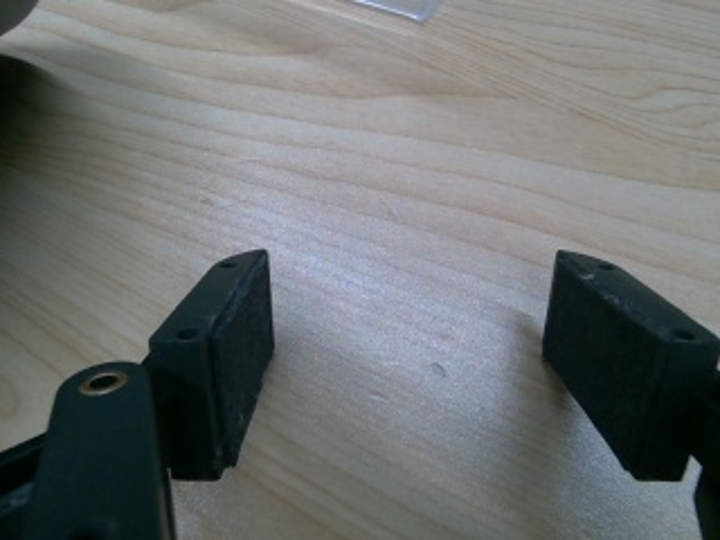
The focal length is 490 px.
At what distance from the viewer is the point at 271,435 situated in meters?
0.100

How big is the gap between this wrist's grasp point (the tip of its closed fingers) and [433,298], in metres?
0.007

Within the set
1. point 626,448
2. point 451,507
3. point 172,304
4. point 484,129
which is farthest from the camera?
point 484,129

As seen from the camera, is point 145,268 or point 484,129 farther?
point 484,129

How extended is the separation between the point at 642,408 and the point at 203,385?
2.38 inches

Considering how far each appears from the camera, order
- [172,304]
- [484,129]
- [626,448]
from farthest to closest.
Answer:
1. [484,129]
2. [172,304]
3. [626,448]

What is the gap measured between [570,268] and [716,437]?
34mm

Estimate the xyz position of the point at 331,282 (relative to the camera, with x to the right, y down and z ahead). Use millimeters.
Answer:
(-7, 3, 118)

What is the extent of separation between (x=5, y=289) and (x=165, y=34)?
97 millimetres

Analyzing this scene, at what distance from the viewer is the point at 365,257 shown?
12.1 cm

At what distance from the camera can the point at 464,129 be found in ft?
0.465

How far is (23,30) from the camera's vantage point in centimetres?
16.6

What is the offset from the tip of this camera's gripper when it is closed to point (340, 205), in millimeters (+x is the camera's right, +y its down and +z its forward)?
(-16, -23, 17)

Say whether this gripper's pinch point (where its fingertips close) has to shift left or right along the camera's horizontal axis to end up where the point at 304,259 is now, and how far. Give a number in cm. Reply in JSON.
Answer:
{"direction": "left", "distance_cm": 2.5}

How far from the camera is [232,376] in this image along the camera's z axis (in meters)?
0.073

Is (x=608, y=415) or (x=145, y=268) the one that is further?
(x=145, y=268)

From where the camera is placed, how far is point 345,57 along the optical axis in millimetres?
157

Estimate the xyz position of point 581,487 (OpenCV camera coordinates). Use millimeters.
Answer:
(43, 43, 94)

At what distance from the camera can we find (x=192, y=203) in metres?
0.130

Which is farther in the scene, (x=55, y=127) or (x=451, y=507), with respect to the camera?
(x=55, y=127)

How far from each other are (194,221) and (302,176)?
3.1cm

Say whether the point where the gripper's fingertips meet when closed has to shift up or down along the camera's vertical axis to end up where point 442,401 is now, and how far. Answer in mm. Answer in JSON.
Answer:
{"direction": "down", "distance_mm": 21}

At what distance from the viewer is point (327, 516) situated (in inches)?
3.65

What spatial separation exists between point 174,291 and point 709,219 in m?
0.138

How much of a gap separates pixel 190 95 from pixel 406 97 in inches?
2.59

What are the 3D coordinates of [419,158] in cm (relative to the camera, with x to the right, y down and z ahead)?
(1.7, -3.1, 13.6)

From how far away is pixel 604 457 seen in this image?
97 mm
